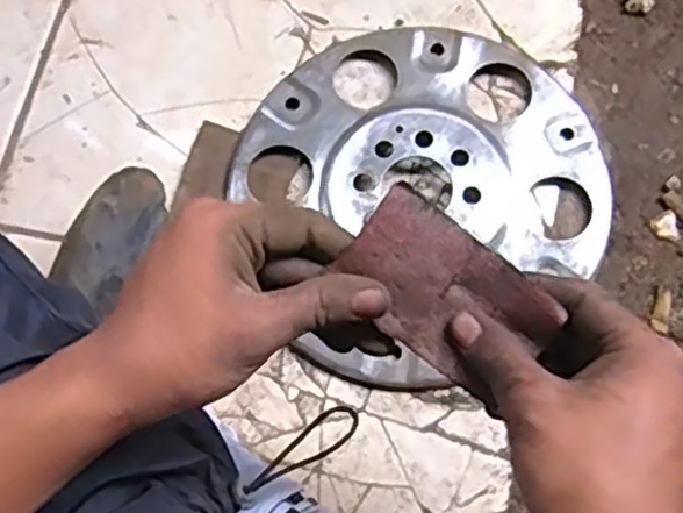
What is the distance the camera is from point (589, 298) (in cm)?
35.6

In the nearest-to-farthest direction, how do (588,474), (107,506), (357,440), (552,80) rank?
(588,474) → (107,506) → (357,440) → (552,80)

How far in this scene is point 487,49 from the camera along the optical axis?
0.615 meters

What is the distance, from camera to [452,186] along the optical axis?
58.4 cm

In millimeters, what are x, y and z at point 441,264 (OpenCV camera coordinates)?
(45, 4, 372)

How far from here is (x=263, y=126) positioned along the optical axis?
2.017 feet

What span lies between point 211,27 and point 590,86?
29.5 centimetres

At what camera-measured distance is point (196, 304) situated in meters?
0.335

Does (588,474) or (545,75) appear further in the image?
(545,75)

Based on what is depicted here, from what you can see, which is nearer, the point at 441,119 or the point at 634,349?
the point at 634,349

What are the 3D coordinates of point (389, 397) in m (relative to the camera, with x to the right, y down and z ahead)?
(0.033, 0.094, 0.556)

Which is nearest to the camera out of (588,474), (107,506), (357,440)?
(588,474)

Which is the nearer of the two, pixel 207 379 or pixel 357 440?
pixel 207 379

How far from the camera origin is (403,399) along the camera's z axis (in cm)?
55.6

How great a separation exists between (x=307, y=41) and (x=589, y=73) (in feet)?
0.706

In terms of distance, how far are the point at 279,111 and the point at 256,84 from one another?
3.4cm

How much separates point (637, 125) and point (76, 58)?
43.0 centimetres

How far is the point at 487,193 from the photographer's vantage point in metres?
0.579

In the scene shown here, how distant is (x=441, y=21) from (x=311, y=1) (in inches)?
4.06

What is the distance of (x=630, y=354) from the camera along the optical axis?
329 mm

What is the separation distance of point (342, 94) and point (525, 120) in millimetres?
137

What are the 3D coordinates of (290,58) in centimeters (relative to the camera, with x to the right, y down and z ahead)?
(-3.8, -15.1, 63.7)

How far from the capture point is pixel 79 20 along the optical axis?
671mm
